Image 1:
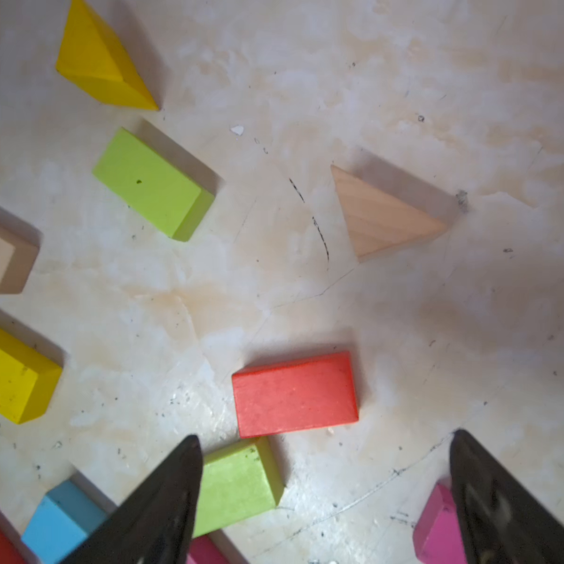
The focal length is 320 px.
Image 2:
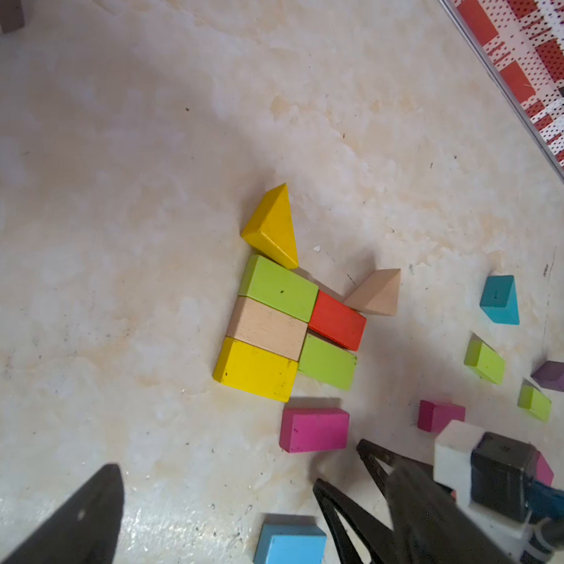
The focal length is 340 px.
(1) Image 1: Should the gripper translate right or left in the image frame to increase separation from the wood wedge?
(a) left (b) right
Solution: a
